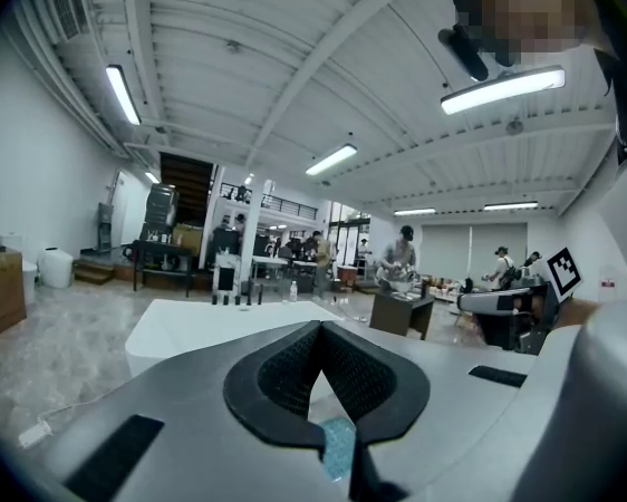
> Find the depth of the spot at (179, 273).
Estimated at 104.1 in.
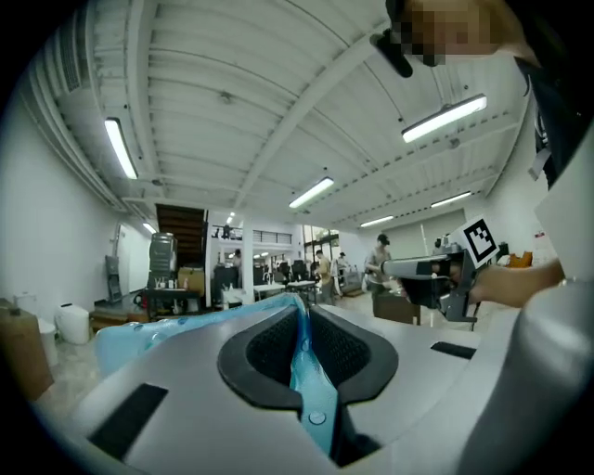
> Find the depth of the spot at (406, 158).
Estimated at 75.5 in.
